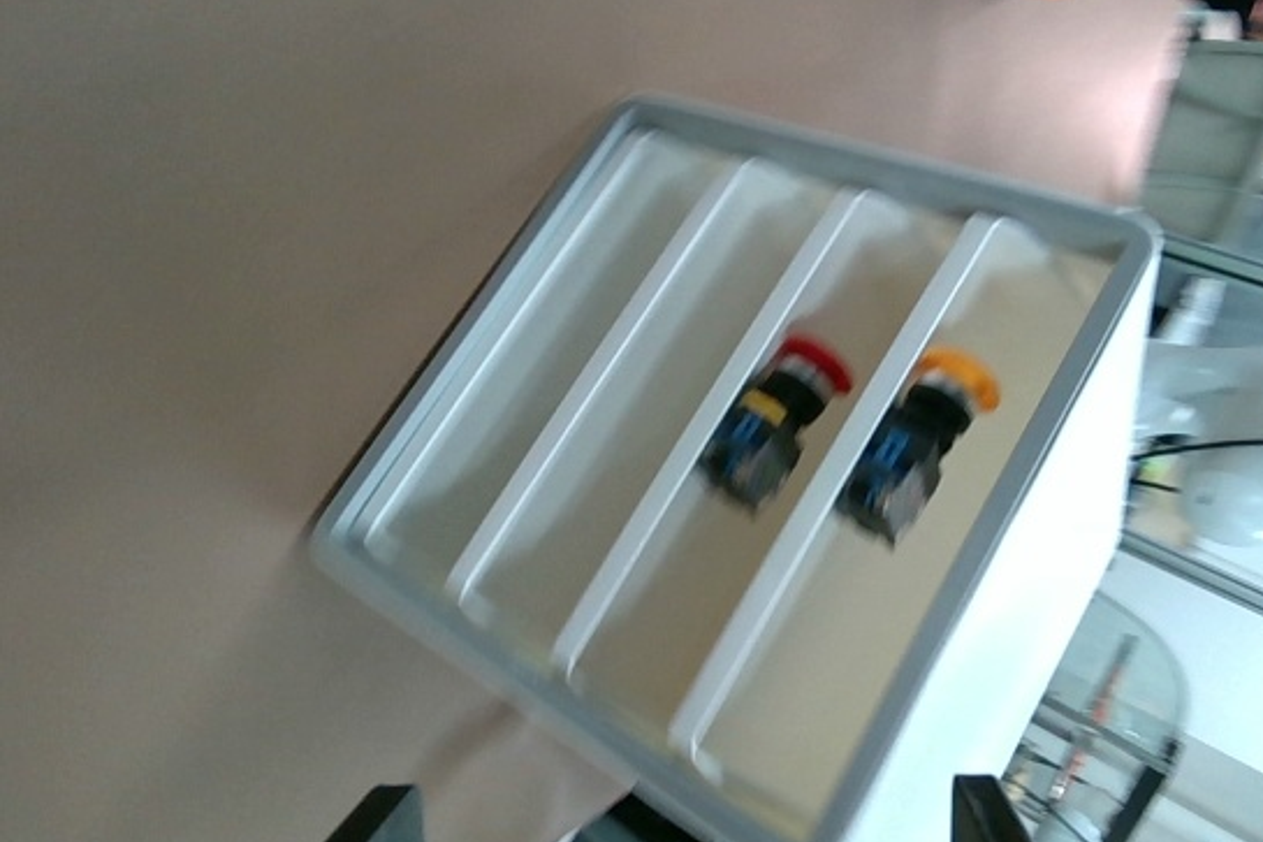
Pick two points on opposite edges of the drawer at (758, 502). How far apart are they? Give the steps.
True size ≈ 28.7 cm
Edges: (589, 751), (981, 176)
Size in pixels = √((981 - 589)² + (751 - 176)²) = 696 px
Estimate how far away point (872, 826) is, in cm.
31.9
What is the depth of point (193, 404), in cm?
36.0
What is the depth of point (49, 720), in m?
0.36
